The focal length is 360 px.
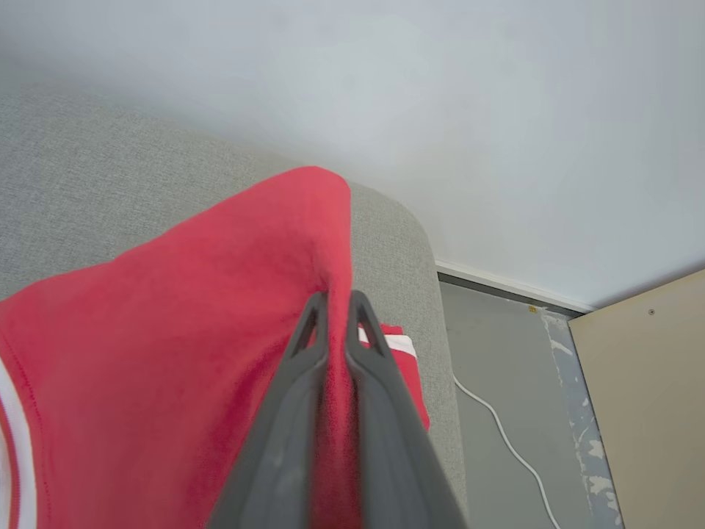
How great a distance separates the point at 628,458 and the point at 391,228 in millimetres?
888

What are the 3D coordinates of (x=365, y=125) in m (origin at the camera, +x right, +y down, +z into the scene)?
(0.018, -0.194, 0.521)

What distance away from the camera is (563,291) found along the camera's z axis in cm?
93.3

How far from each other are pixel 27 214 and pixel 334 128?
37.9 centimetres

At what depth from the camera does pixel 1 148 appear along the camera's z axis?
0.255 meters

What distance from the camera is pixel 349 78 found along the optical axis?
46.5 centimetres

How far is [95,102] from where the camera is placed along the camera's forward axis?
31.7 centimetres

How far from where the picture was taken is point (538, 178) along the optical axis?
0.606 metres

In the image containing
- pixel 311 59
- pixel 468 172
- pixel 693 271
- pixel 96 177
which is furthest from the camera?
pixel 693 271

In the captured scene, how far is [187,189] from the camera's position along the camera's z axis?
311 mm

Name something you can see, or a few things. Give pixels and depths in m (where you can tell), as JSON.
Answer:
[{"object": "beige panel", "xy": [702, 381], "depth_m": 0.745}, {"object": "white cable", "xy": [503, 434]}]

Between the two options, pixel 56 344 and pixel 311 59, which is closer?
pixel 56 344

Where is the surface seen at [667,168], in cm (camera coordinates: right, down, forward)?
(50.9, -15.5, 58.4)

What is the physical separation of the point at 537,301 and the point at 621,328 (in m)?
0.213

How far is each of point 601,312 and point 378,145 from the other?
2.770ft

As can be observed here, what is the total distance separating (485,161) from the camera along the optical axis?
0.576m

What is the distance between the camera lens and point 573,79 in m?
0.467

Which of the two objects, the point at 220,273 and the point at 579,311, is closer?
the point at 220,273
